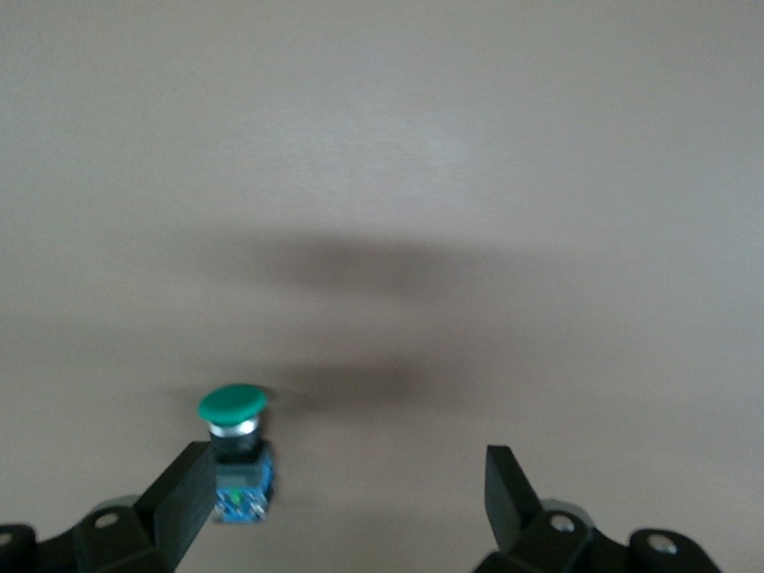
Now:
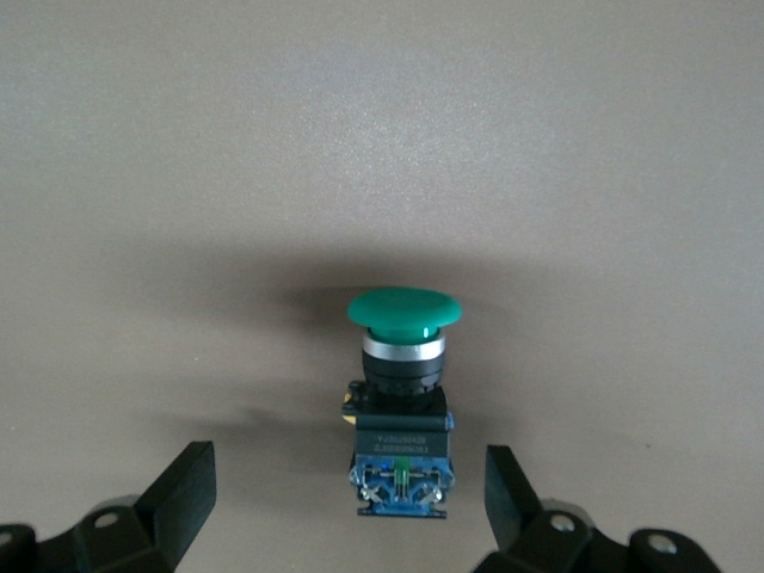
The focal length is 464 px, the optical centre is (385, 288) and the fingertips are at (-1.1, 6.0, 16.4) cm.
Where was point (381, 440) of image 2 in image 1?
[221, 481]
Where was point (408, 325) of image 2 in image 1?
[229, 417]
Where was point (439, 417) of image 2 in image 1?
[252, 464]
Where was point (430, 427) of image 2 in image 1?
[248, 471]
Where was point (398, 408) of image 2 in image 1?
[234, 460]
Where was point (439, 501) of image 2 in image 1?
[264, 513]
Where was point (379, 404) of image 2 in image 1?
[222, 458]
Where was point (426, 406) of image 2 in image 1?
[251, 456]
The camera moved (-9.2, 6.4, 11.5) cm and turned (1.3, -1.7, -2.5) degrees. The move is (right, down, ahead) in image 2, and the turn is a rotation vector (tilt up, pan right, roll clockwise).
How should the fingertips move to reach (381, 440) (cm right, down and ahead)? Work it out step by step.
Match in image 1: (221, 481)
Lens distortion: small
Without the rotation = (221, 481) rotated by (-1.3, 1.7, 2.5) degrees = (226, 484)
Disparity in x = 226 - 381 = -155 px
Pixels from centre = 226 - 385 = -159 px
Depth = (focal length * move right - pixels from centre * move ahead) / disparity = (464 * (-9.2) - (-159) * 11.5) / (-155) = (-4268.8 - (-1828.5)) / (-155) = -2440.3 / (-155) = 15.7 cm
Right of the camera = (x - centre x) * depth / focal length = (381 - 385) * 15.7 / 464 = -0.1 cm
Down from the camera = (y - centre y) * depth / focal length = (440 - 288) * 15.7 / 464 = 5.1 cm
Offset = (right, down, depth) - fingertips = (-0.1, 5.1, 15.7) - (-1.1, 6.0, 16.4) = (1.0, -0.9, -0.7) cm
Between the fingers? yes
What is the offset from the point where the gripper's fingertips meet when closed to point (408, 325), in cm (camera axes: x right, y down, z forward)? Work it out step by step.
Match in image 1: (229, 417)
Lens distortion: small
Without the rotation = (229, 417) rotated by (-1.3, 1.7, 2.5) degrees = (238, 420)
Disparity in x = 238 - 408 = -170 px
Pixels from centre = 238 - 385 = -147 px
Depth = (focal length * move right - pixels from centre * move ahead) / disparity = (464 * (-9.2) - (-147) * 11.5) / (-170) = (-4268.8 - (-1690.5)) / (-170) = -2578.3 / (-170) = 15.2 cm
Right of the camera = (x - centre x) * depth / focal length = (408 - 385) * 15.2 / 464 = 0.8 cm
Down from the camera = (y - centre y) * depth / focal length = (325 - 288) * 15.2 / 464 = 1.2 cm
Offset = (right, down, depth) - fingertips = (0.8, 1.2, 15.2) - (-1.1, 6.0, 16.4) = (1.9, -4.8, -1.2) cm
Between the fingers? no
